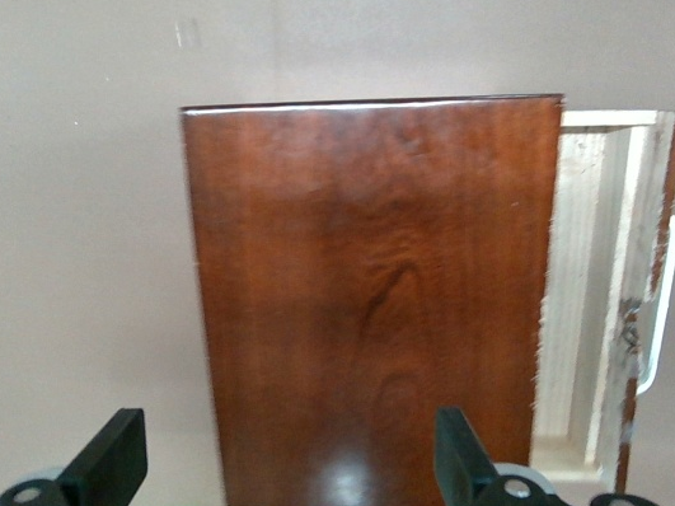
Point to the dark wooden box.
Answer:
(368, 310)

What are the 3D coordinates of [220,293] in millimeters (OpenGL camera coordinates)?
(-89, -30, -370)

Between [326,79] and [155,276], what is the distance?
31.0 centimetres

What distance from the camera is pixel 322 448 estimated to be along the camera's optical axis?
1.336 feet

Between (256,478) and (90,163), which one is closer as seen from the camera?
(256,478)

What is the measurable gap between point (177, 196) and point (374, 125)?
31.7 centimetres

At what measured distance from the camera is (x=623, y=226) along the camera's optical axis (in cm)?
38.8

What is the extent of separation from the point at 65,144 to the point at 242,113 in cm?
33.6

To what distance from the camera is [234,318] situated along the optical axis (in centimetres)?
37.6

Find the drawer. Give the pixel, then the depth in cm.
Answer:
(577,310), 45.0 cm

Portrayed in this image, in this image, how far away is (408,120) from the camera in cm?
32.7

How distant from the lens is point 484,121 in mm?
325

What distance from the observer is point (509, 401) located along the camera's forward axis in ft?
1.27

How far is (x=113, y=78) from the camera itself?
1.732ft

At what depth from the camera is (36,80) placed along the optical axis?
0.53m

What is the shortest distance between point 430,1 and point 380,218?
0.909 ft

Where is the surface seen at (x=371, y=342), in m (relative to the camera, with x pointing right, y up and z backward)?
(0.026, -0.068, -0.376)

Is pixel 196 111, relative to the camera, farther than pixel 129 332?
No

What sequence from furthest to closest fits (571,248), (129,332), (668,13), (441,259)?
1. (129,332)
2. (668,13)
3. (571,248)
4. (441,259)
